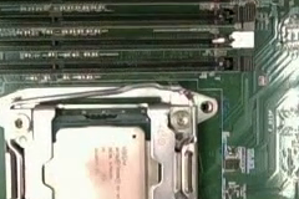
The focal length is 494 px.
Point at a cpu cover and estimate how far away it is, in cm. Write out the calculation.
Position in the image: (170, 160)
Edges: (6, 173), (198, 168)
Apparent span = sqrt((198 - 6)**2 + (173 - 168)**2) = 192 px
True span ~ 8.3 cm
Depth = focal length * true span / apparent span = 494 * 8.3 / 192 = 21.4 cm
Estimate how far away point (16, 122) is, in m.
0.21
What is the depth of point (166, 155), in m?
0.21
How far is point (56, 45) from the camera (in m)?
0.21
